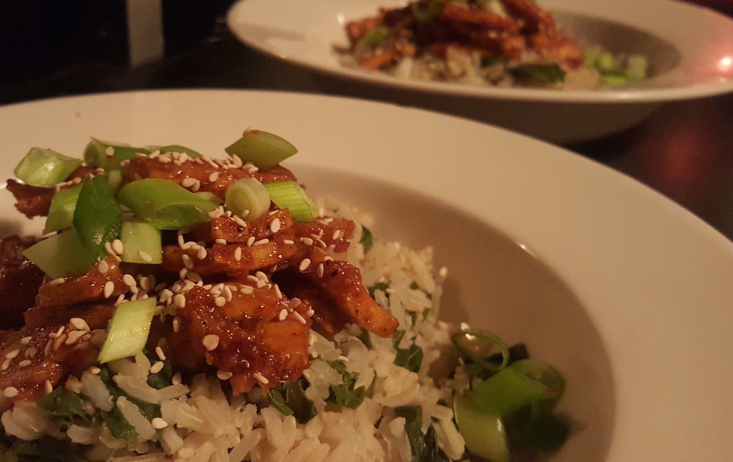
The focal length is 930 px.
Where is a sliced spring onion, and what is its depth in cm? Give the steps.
Pixel: (164, 203)
Endpoints: (119, 193), (208, 215)
Size in pixels = √((208 - 119)² + (215 - 193)²) = 92 px
Real size ≈ 2.5 cm
Distance from the camera = focal length · real size / size in pixels = 930 · 2.5 / 92 = 25.3 cm
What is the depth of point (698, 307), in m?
0.27
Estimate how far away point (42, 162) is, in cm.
27.8
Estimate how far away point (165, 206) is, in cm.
24.9
